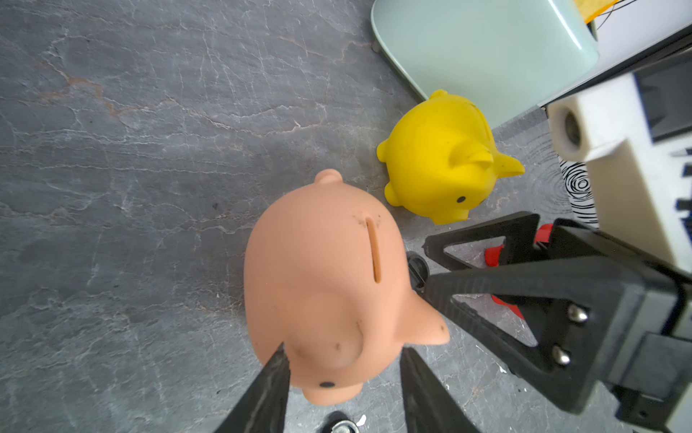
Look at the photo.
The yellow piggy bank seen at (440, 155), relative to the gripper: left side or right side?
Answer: The yellow piggy bank seen at (440, 155)? right.
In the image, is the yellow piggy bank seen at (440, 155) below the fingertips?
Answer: No.
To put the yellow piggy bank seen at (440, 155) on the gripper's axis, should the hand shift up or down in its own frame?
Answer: It's up in the gripper's frame.
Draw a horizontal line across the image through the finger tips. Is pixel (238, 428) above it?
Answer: No.
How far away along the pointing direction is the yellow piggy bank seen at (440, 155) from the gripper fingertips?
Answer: Something like 0.148 meters.
